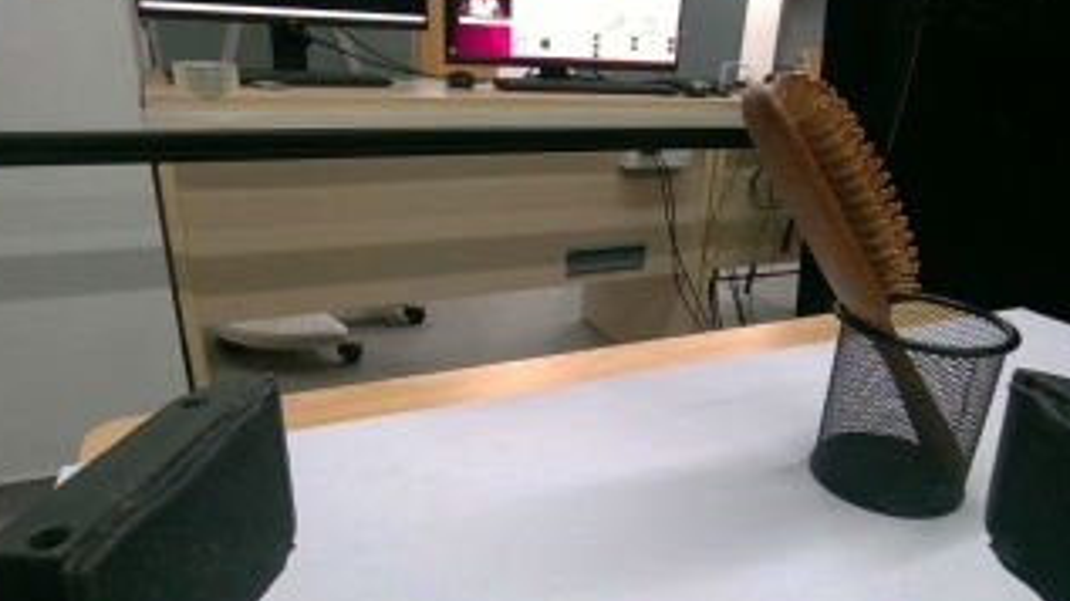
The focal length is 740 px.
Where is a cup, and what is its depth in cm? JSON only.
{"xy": [916, 369], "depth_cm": 35.4}
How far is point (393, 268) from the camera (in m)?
1.529
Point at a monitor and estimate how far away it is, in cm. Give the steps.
Position in the image: (565, 11)
Edge pixels: (447, 13), (680, 13)
Size in pixels = 680 − 447 = 233 px
True size ≈ 59.5 cm
Distance from the camera = focal length × true size ÷ size in pixels = 740 × 59.5 ÷ 233 = 189.0 cm
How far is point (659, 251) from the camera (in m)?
1.786
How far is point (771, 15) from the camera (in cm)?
478.7
